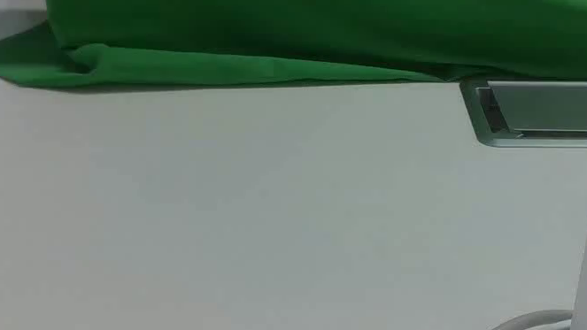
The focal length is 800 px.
How far is the spot at pixel 419,301 from me, looking through this camera in millimetres? No need to be exact. Answer in JSON. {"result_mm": 396}
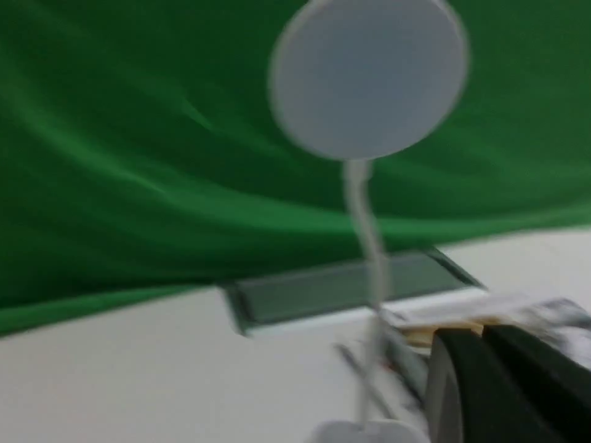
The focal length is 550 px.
How far is the spot at pixel 78,223 from me, looking through this camera in millimetres? No need to be exact. Answer in JSON. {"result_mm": 590}
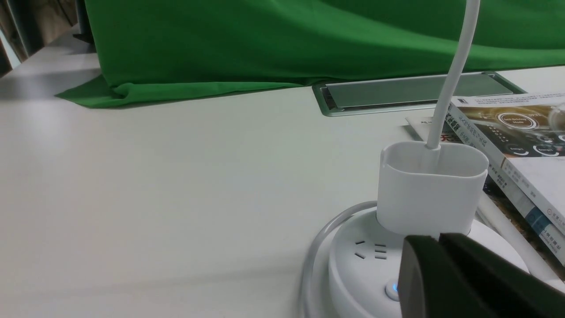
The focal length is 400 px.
How far is the spot at pixel 31,84 from me, looking through this camera in millimetres? No need to be exact. Answer in JSON. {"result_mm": 706}
